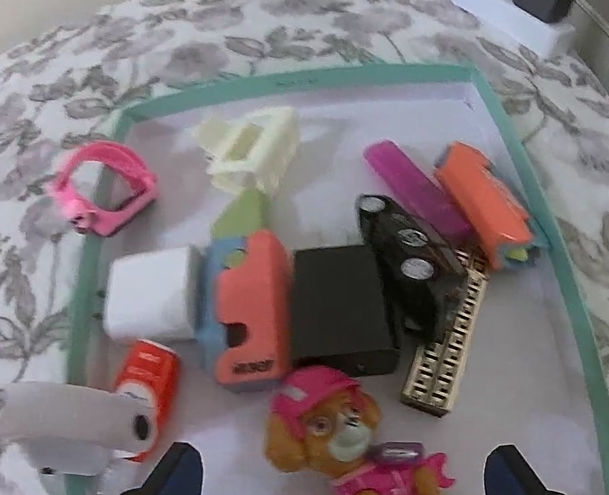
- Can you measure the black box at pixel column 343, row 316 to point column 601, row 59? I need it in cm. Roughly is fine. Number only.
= 44
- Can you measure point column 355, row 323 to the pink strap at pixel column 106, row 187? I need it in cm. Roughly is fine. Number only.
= 16
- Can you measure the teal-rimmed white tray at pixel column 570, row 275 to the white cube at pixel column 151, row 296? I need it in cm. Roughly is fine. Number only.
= 19
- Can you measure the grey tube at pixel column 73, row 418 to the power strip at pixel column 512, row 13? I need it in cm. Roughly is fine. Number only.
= 41
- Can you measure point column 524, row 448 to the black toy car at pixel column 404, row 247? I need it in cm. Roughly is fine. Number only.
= 10
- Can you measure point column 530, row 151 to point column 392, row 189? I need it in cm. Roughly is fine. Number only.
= 11
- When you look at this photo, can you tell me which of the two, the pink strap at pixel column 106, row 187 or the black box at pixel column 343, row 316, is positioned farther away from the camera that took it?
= pink strap
